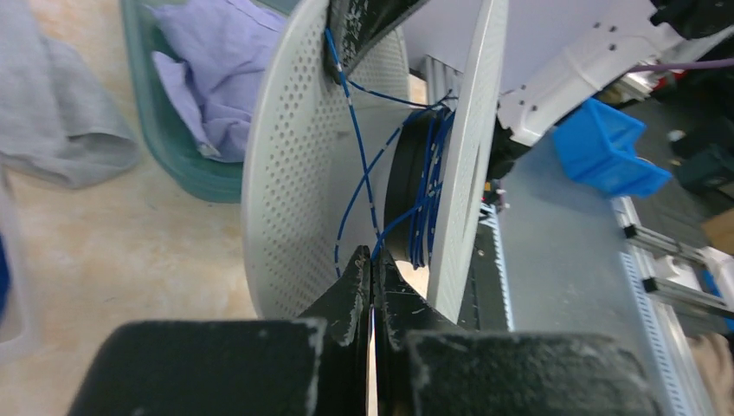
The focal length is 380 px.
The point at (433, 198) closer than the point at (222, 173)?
Yes.
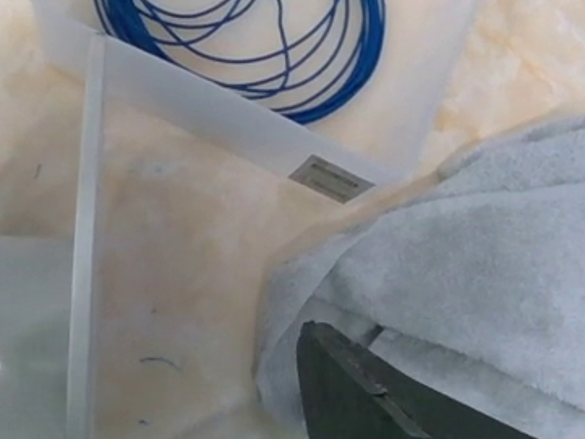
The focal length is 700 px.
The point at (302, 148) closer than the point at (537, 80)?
Yes.
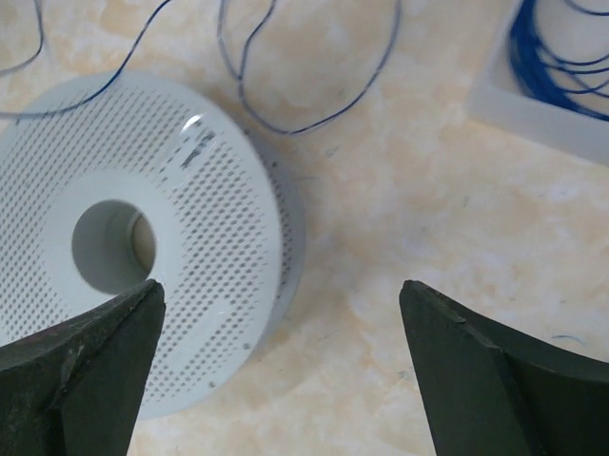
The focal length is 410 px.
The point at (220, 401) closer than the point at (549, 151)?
No.
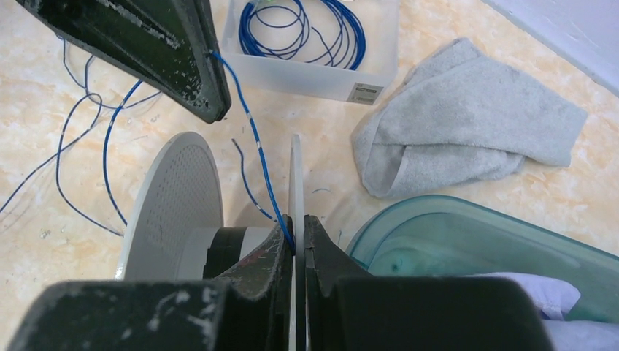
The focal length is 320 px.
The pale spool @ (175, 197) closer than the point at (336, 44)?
Yes.
